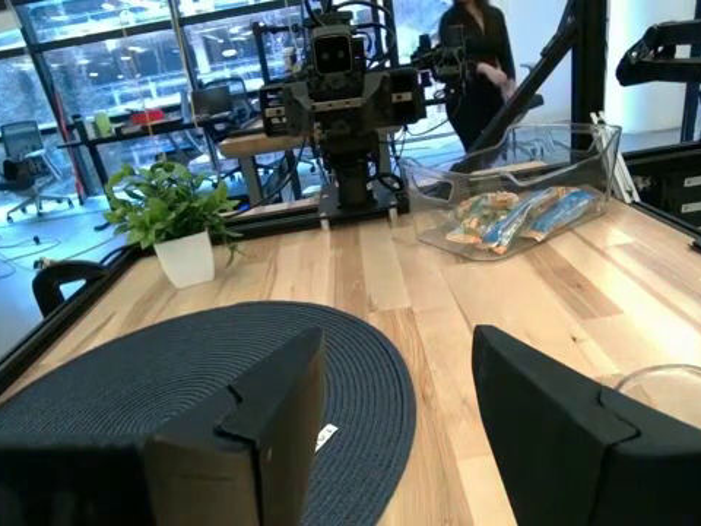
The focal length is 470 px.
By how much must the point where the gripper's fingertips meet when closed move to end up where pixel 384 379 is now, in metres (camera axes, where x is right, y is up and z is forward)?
(0.016, -0.072, 0.267)

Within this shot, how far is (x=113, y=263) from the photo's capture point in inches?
28.14

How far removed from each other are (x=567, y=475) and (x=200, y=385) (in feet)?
1.262

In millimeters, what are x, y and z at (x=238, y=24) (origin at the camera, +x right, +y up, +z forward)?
(-984, 2106, 4184)

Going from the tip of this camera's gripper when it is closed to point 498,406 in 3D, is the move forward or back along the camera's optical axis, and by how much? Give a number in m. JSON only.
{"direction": "back", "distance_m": 0.020}

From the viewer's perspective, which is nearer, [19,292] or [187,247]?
[187,247]

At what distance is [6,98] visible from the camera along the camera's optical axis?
4552mm

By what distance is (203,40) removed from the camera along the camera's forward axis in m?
4.229

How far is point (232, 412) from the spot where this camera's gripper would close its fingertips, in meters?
0.051

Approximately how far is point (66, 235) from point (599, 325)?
4.796m

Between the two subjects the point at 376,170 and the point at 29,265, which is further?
the point at 29,265

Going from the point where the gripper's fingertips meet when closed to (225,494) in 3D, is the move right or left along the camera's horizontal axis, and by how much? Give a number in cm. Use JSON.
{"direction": "left", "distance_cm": 2.5}

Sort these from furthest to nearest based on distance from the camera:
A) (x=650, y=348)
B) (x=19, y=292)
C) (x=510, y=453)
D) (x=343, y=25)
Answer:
(x=19, y=292)
(x=343, y=25)
(x=650, y=348)
(x=510, y=453)

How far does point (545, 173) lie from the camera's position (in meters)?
0.707

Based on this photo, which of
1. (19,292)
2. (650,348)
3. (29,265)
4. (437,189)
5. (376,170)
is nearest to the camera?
(650,348)

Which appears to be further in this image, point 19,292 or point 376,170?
point 19,292

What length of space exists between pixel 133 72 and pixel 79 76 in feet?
1.733

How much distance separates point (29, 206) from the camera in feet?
16.203

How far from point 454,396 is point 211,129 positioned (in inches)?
170.83

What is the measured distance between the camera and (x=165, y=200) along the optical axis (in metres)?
0.580

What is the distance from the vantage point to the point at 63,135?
4.568m

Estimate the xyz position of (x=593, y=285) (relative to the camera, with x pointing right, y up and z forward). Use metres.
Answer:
(0.237, -0.022, 0.455)

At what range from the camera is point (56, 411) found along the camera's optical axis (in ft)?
1.335

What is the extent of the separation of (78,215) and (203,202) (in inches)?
197.95

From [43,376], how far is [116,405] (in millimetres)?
124

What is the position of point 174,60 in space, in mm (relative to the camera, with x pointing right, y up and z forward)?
(-1597, 1837, 4313)

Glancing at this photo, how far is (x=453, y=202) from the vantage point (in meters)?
0.655
